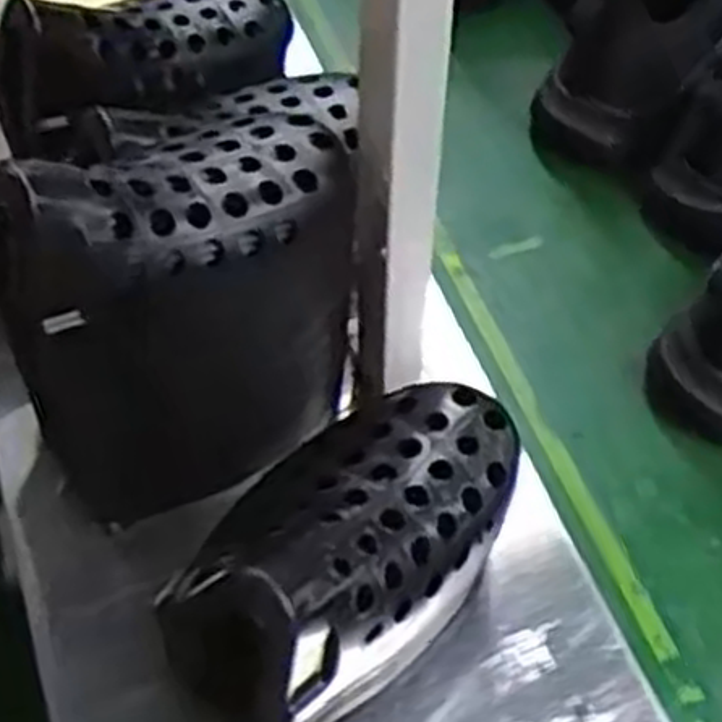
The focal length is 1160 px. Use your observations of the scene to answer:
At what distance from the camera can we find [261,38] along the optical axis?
2.031 ft

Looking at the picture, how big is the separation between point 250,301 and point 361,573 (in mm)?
113

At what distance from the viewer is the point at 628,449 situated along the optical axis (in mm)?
600

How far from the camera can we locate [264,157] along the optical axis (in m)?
0.434

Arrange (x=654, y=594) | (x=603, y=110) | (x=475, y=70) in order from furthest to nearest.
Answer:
(x=475, y=70) → (x=603, y=110) → (x=654, y=594)

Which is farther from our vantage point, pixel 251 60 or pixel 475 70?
pixel 475 70

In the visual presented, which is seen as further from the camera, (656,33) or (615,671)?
(656,33)

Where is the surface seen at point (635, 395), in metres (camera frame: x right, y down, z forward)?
(0.147, 0.019, 0.612)

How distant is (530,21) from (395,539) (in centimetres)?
49.6

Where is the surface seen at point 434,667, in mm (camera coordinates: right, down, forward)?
(32, 131, 494)

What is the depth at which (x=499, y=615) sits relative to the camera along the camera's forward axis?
50.8 cm

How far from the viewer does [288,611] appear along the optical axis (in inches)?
14.60

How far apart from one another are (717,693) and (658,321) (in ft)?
0.701

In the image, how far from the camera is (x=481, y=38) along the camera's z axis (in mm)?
785

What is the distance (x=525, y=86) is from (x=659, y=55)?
0.107m

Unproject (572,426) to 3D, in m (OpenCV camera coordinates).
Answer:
(0.112, 0.035, 0.609)

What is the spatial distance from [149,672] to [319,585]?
5.43 inches

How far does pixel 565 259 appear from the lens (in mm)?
673

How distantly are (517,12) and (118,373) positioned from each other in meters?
0.476

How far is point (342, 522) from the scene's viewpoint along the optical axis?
0.407m

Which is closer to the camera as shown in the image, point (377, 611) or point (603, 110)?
point (377, 611)

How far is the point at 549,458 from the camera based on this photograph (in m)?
0.588

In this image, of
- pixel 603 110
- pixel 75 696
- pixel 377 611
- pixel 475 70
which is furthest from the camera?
pixel 475 70
